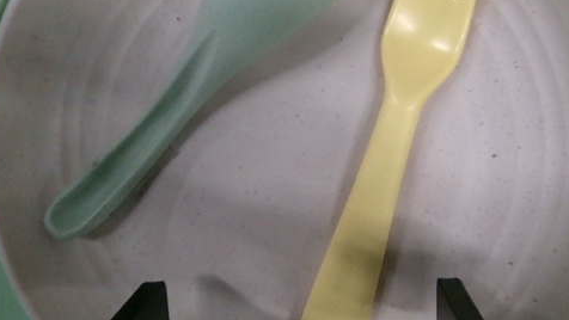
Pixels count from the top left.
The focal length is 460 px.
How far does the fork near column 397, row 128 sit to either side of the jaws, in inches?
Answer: About 1.2 inches to the right, I think.
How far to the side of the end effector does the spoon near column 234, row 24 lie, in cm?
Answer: 1.9 centimetres to the left, roughly.
